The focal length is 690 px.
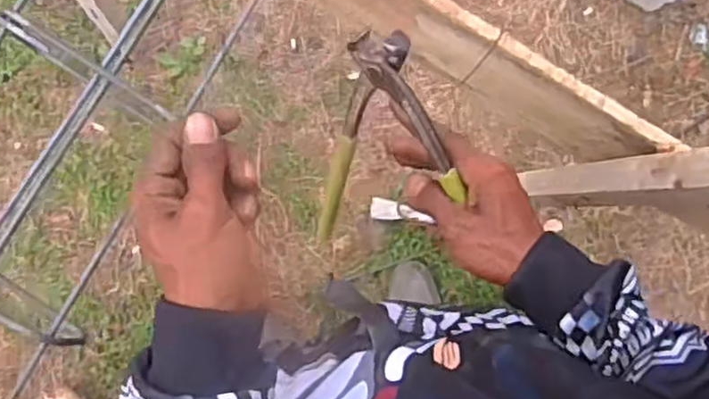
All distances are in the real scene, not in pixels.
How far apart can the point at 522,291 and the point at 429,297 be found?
89.3cm

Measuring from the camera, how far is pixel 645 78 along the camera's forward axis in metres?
1.377

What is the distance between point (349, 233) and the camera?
1.351 m

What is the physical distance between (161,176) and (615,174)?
0.405 m

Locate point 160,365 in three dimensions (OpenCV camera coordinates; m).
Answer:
(-0.103, 0.087, 0.377)

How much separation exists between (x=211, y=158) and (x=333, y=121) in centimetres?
101.2

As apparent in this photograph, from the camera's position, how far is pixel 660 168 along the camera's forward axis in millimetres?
555

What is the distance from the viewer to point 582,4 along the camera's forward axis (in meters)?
1.391

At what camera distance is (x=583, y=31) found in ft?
4.548

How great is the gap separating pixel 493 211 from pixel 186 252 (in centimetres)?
19.8

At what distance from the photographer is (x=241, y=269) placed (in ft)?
1.268

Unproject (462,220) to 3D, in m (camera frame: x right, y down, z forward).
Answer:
(0.072, 0.012, 0.457)

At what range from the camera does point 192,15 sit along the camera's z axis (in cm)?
137.3

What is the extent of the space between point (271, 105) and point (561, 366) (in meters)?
1.065

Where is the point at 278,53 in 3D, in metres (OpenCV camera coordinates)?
(-0.150, -0.295, 1.370)

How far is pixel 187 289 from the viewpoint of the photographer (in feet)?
1.217

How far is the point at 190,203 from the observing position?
37.6 centimetres
